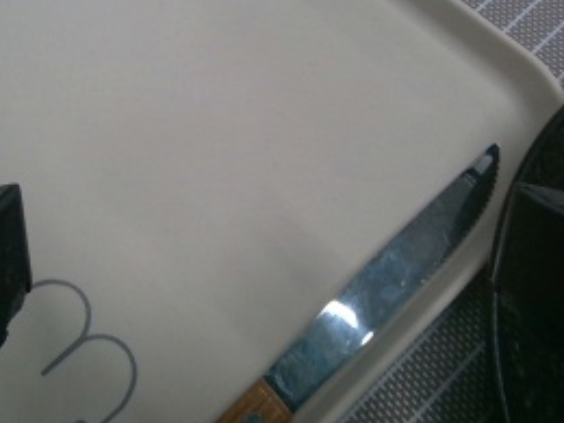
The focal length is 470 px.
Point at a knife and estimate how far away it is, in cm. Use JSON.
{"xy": [398, 272], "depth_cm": 14.7}
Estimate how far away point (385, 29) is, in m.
0.178
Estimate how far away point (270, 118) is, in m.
0.168
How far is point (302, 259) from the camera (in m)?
0.151
